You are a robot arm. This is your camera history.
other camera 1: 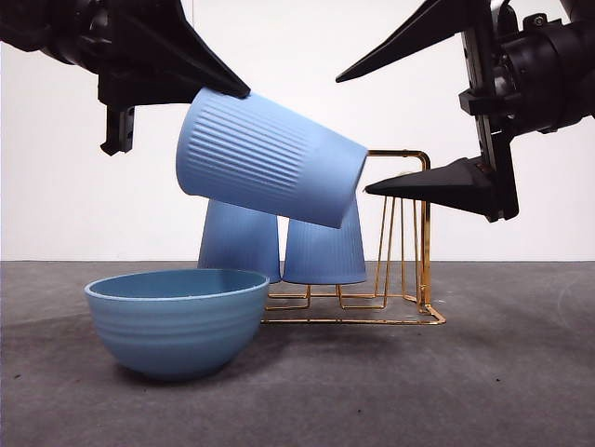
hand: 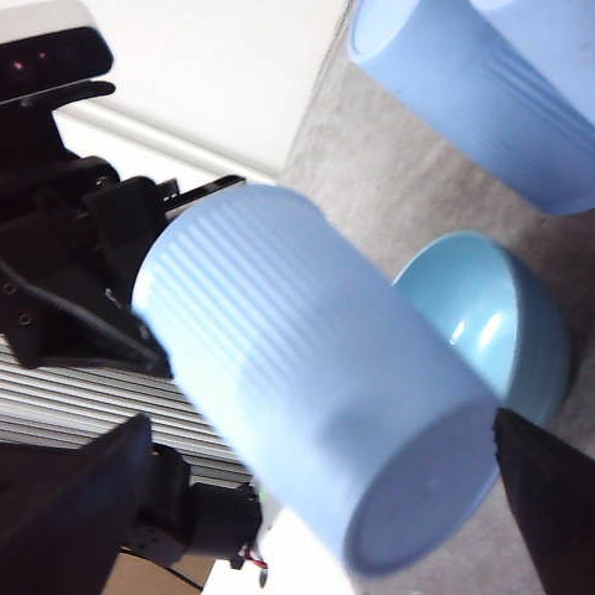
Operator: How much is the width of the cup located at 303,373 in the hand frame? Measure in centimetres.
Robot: 6.6 cm
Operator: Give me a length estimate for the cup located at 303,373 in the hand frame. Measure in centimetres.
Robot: 12.5 cm
